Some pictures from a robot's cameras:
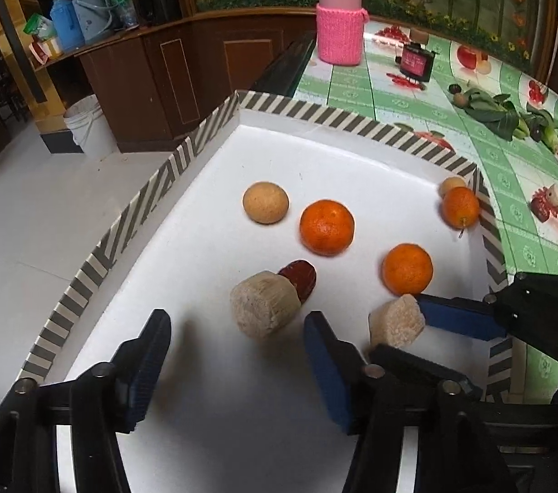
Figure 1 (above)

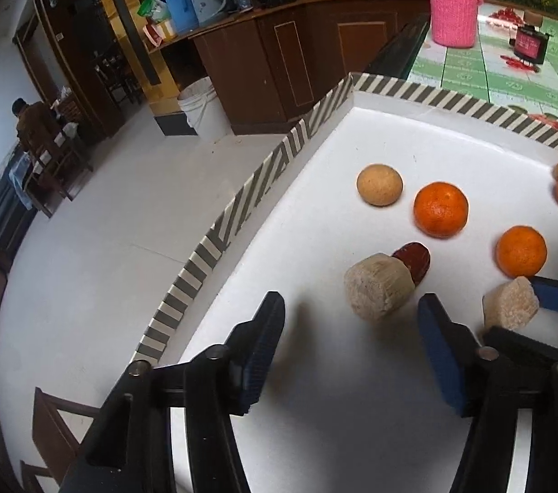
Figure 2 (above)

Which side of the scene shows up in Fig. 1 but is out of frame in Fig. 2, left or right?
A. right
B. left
A
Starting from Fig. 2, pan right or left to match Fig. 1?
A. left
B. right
B
